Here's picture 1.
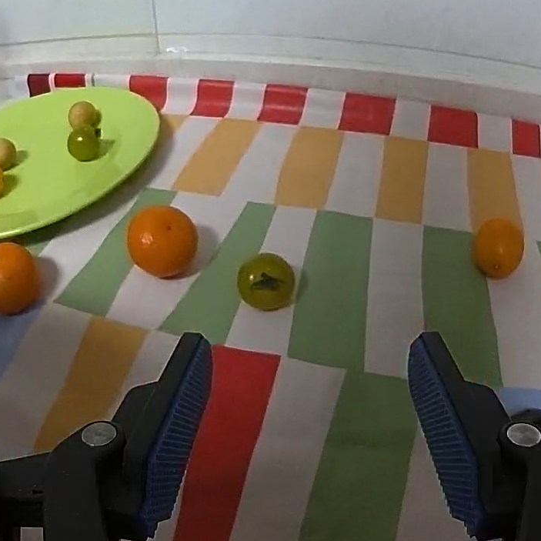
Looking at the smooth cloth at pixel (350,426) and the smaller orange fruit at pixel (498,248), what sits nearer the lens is the smooth cloth.
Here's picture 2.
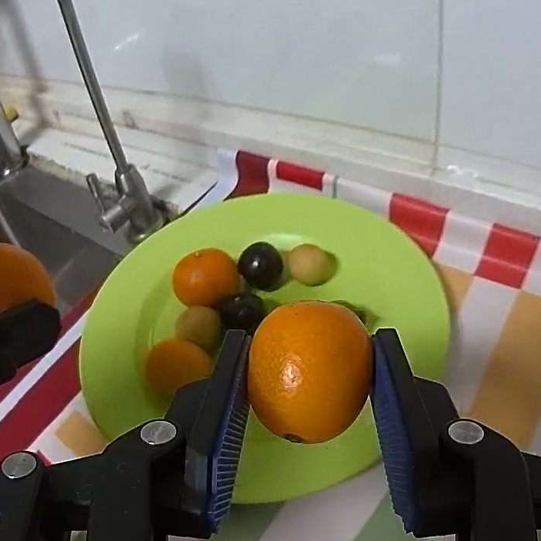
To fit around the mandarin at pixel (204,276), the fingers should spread 0.04 m.
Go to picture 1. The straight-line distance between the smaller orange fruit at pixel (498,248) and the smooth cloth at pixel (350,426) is 0.13 m.
